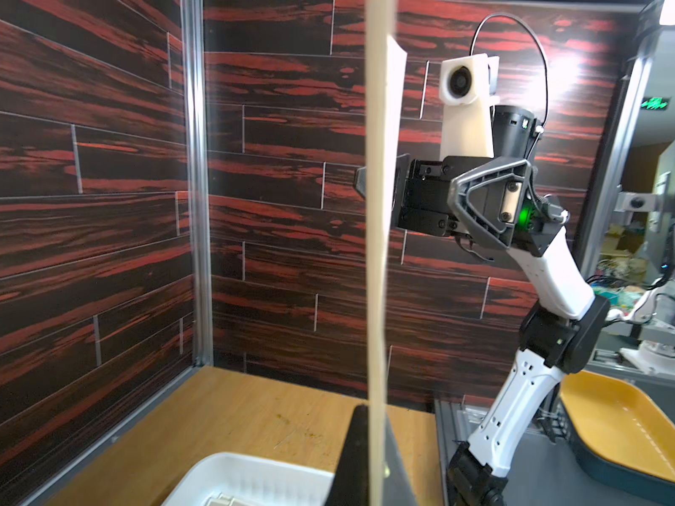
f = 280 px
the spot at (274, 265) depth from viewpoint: 81 cm
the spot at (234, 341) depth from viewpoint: 89 cm
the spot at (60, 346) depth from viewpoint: 55 cm
